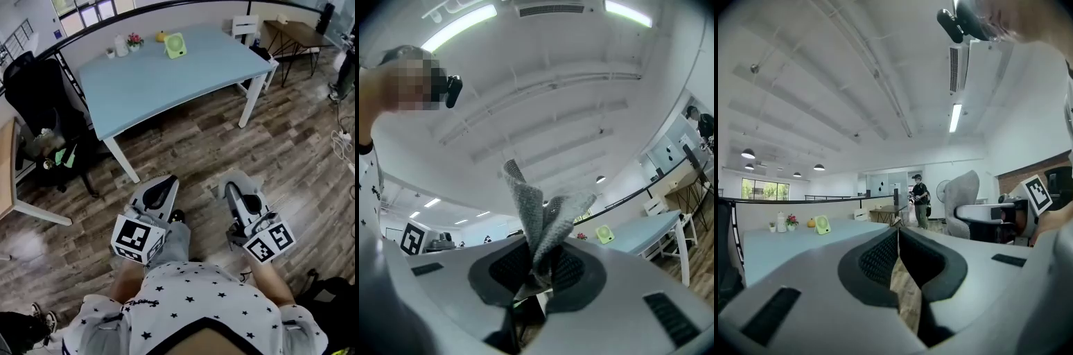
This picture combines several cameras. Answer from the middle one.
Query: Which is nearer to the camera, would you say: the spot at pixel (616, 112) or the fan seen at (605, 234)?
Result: The fan seen at (605, 234)
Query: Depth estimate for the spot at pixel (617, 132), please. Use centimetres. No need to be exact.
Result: 373 cm
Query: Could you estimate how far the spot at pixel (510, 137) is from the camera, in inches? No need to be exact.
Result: 112 in
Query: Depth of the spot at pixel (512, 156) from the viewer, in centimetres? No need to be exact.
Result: 357 cm
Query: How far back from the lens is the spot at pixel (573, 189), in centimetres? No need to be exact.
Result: 721 cm
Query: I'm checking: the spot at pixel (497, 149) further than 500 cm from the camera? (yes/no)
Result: No
